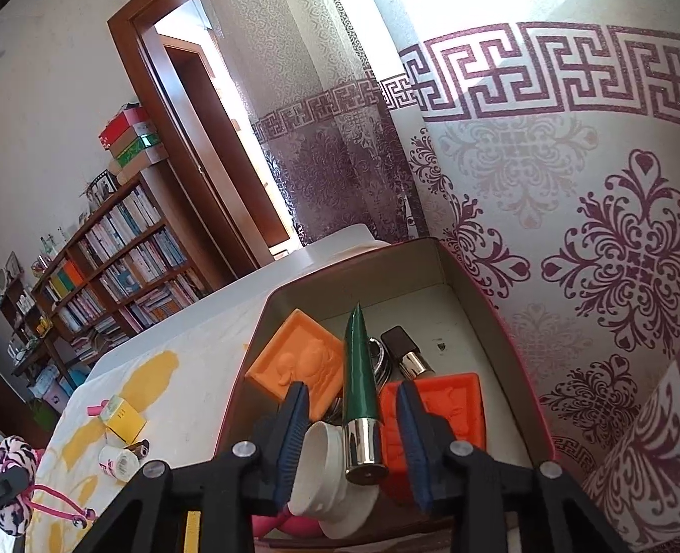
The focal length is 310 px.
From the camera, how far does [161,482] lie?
54mm

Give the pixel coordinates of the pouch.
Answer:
(14, 517)

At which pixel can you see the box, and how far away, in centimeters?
(458, 270), 23.3 centimeters

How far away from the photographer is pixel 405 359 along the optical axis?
215 millimetres

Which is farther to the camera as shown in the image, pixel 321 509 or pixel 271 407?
pixel 271 407

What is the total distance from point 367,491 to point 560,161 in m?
0.183

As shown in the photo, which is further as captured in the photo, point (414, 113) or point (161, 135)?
point (161, 135)

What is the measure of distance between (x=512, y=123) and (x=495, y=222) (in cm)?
6.3

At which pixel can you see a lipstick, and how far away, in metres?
(408, 356), 0.215 metres

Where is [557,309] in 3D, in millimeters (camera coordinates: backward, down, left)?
(-174, 18, -150)

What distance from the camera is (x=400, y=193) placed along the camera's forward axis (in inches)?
20.40

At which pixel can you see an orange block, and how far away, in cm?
(302, 361), 18.8 cm

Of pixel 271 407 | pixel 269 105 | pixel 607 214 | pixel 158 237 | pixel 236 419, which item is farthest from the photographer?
pixel 158 237

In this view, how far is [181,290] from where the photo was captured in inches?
59.90

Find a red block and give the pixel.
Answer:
(453, 421)

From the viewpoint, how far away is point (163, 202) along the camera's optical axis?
1.247 m

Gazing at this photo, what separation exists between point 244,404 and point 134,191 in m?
1.494

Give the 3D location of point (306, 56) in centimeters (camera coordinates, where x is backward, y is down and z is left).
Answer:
(-41.9, -37.2, 5.8)

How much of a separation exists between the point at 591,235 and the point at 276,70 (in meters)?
0.490

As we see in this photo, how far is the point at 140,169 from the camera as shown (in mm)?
1161

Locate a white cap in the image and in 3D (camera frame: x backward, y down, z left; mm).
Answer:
[317, 471], at (-112, 82, 10)

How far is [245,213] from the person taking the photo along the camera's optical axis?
1.692m

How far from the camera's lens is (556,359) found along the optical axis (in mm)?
201
